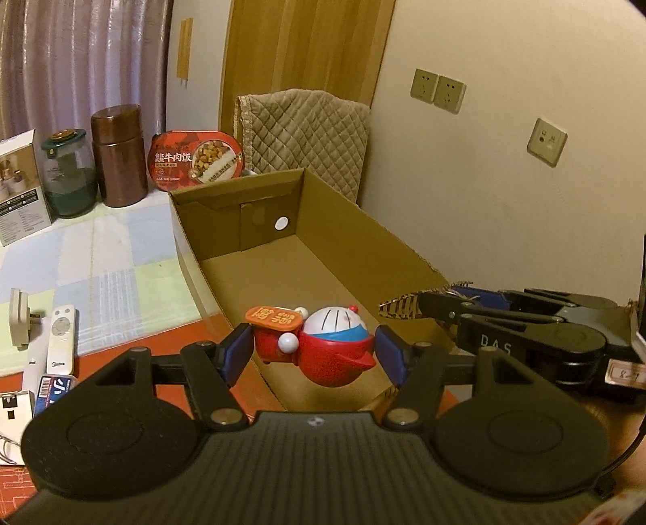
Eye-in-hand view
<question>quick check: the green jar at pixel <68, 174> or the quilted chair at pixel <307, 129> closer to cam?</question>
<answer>the green jar</answer>
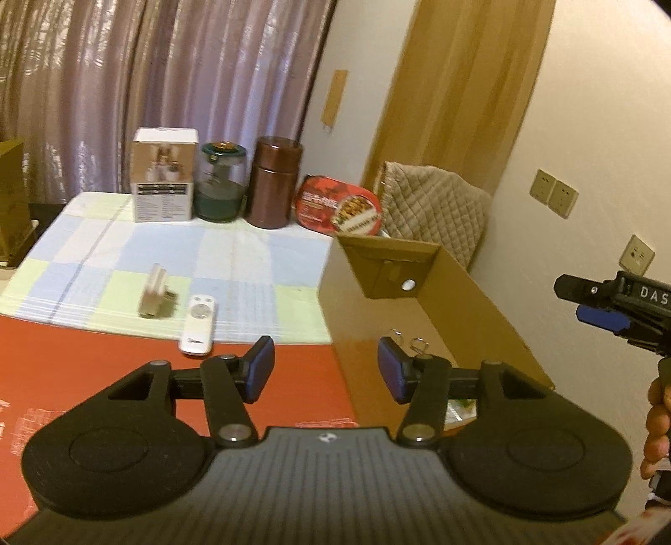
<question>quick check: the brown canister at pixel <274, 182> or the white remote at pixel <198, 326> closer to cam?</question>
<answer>the white remote</answer>
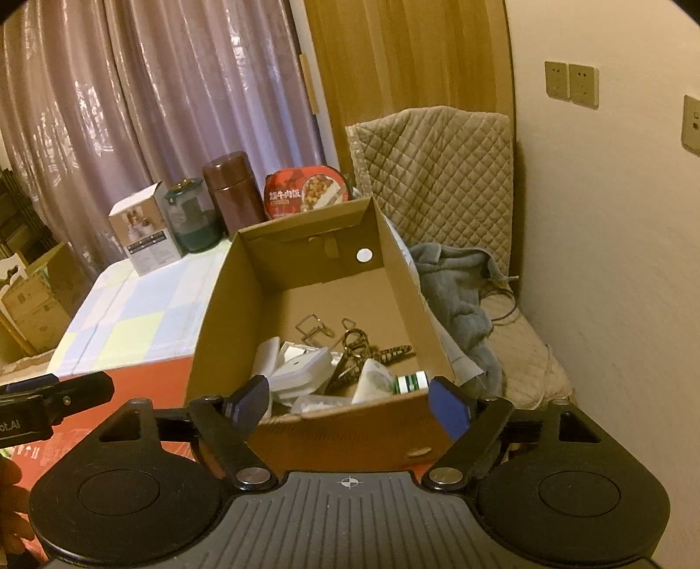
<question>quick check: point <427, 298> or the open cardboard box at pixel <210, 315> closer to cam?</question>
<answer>the open cardboard box at pixel <210, 315></answer>
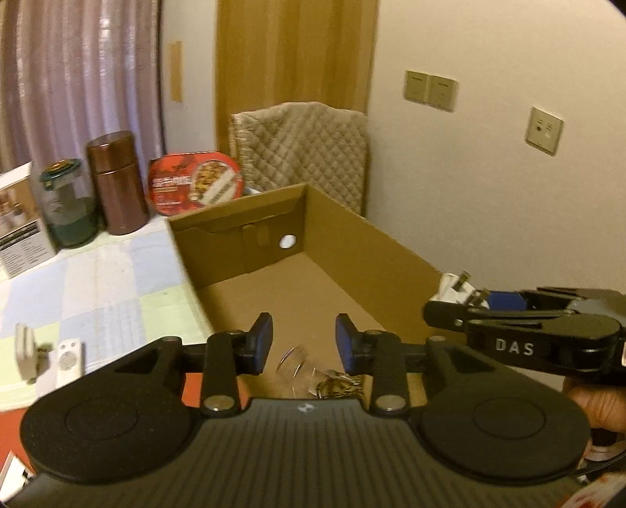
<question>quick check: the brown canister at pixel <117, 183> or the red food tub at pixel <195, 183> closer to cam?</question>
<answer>the brown canister</answer>
